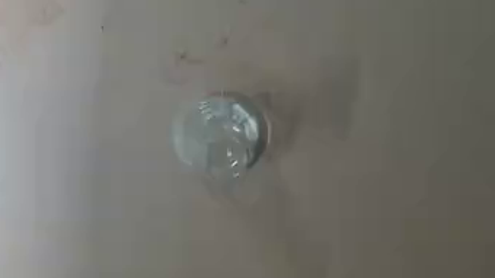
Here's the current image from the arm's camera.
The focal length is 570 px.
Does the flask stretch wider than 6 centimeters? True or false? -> True
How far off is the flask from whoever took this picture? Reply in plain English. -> The scene depth at the flask is 58.8 centimeters.
